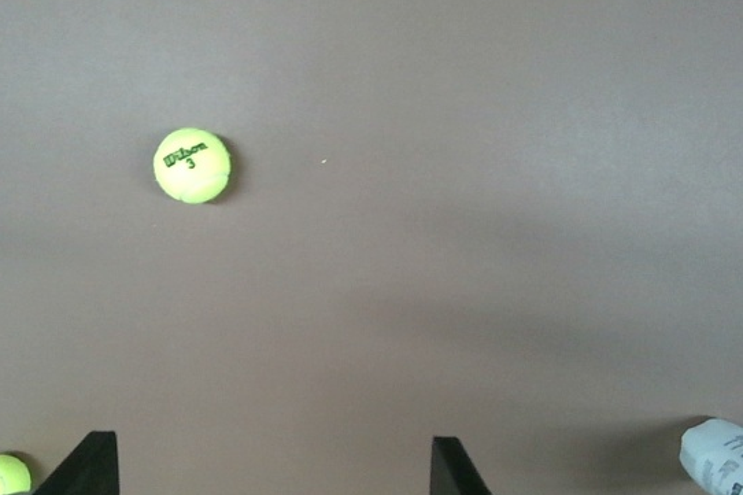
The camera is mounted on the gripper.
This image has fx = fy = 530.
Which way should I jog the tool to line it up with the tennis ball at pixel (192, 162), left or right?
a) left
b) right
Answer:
a
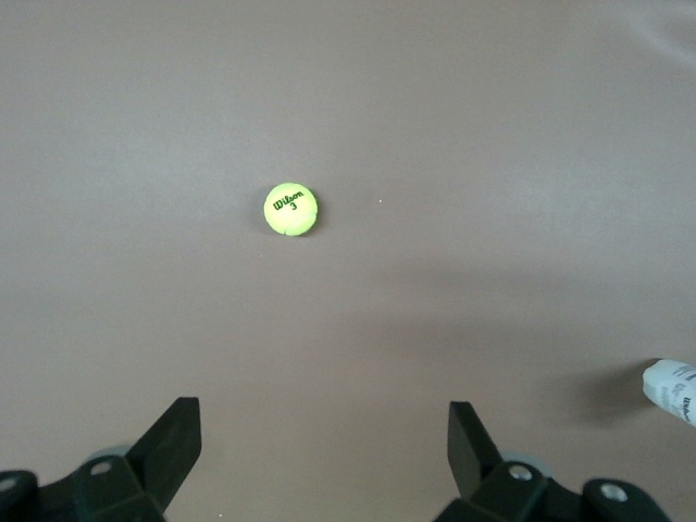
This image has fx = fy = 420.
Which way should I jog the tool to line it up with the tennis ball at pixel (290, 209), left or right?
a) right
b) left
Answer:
b
